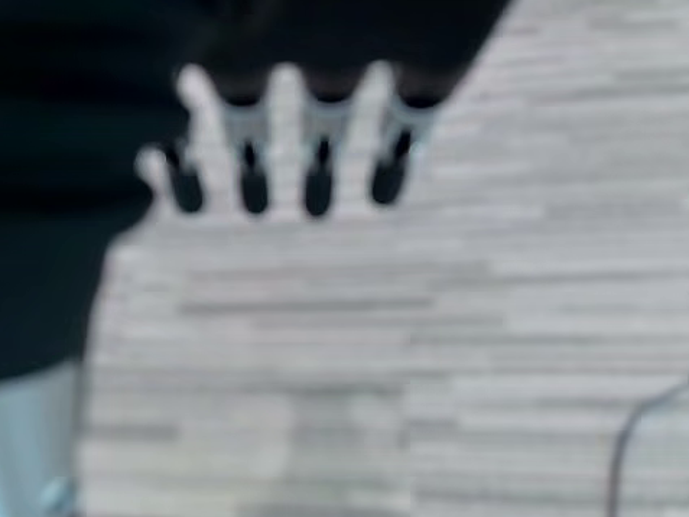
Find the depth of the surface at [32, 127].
~6.3 cm
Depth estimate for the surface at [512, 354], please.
~58.7 cm
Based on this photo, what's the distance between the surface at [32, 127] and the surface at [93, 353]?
~66.2 cm
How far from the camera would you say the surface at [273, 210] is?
~73.0 cm
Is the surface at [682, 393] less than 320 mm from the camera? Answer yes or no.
no
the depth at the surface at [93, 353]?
~62.1 cm
